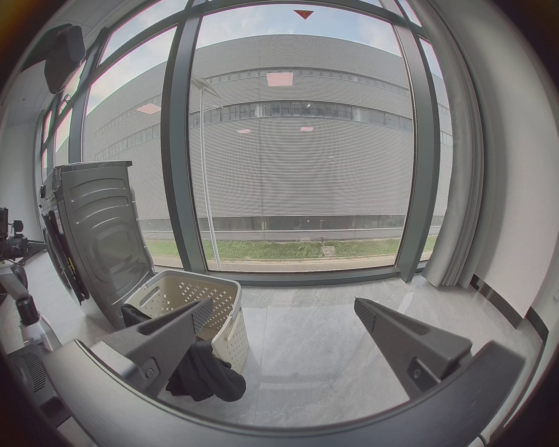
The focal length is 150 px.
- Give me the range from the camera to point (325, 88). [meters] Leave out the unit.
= 0.621
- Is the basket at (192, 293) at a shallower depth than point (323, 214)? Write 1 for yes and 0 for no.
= 1
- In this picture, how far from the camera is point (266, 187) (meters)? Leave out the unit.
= 0.815
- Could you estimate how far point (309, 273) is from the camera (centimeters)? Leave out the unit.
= 98.7
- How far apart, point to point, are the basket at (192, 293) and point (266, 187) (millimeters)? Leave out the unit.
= 628
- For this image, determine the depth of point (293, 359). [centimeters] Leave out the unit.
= 48.6
